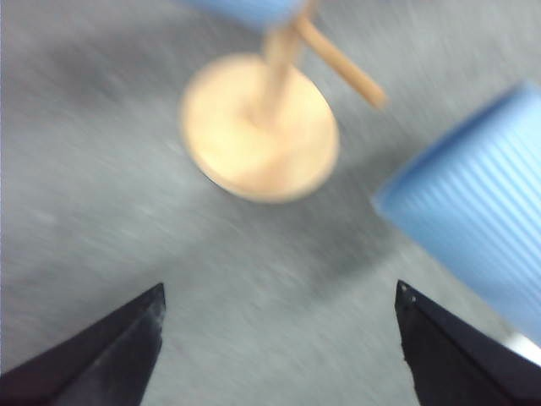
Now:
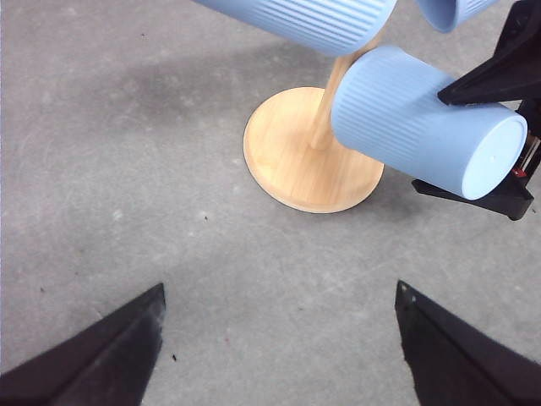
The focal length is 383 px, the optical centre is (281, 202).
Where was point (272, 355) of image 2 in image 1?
[228, 360]
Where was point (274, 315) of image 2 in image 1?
[228, 317]
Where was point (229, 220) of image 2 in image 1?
[172, 216]
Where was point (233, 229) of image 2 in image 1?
[177, 226]
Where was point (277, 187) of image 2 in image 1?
[223, 176]
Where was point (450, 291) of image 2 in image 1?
[407, 272]
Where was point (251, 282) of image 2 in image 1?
[200, 283]
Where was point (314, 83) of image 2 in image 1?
[257, 55]
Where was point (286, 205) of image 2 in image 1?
[234, 196]
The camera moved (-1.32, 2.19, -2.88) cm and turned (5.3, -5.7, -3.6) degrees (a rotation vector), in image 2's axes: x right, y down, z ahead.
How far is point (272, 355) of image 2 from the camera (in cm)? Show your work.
In image 1: (228, 360)
Lens distortion: small
Corrected for the turn = (228, 360) rotated by (-5.3, 5.7, 3.6) degrees = (254, 399)
Disparity in y = 399 - 355 = 44 px
Pixels from centre = 399 - 202 = 197 px
Depth = (focal length × move down - pixels from centre × move ahead) / disparity = (383 × 2.19 - 197 × (-2.88)) / 44 = (838.77 - (-567.36)) / 44 = 1406.13 / 44 = 32.0 cm
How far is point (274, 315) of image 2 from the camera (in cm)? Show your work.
In image 1: (228, 317)
Lens distortion: small
Corrected for the turn = (228, 317) rotated by (-5.3, 5.7, 3.6) degrees = (257, 353)
Disparity in y = 353 - 315 = 38 px
Pixels from centre = 353 - 202 = 151 px
Depth = (focal length × move down - pixels from centre × move ahead) / disparity = (383 × 2.19 - 151 × (-2.88)) / 38 = (838.77 - (-434.88)) / 38 = 1273.65 / 38 = 33.5 cm
